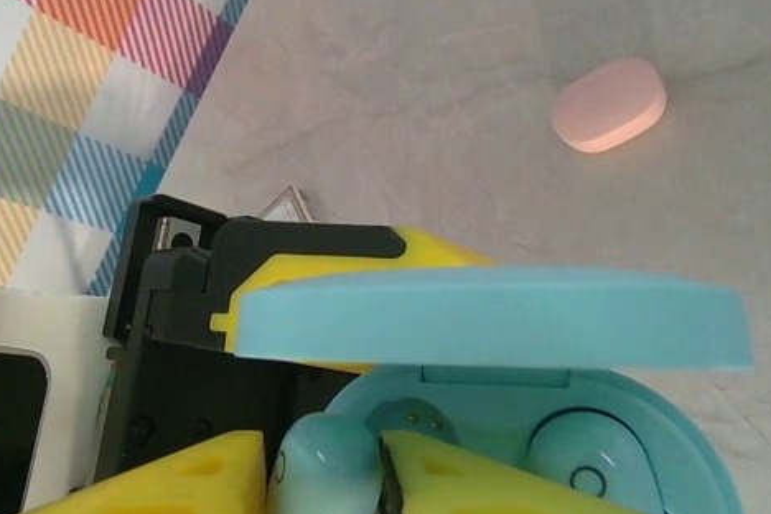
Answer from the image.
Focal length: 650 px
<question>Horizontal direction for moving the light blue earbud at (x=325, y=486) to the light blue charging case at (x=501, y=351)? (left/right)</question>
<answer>right</answer>
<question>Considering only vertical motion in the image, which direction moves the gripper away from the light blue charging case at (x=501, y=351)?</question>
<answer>down</answer>
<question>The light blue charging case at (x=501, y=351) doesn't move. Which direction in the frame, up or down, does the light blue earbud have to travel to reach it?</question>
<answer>up</answer>
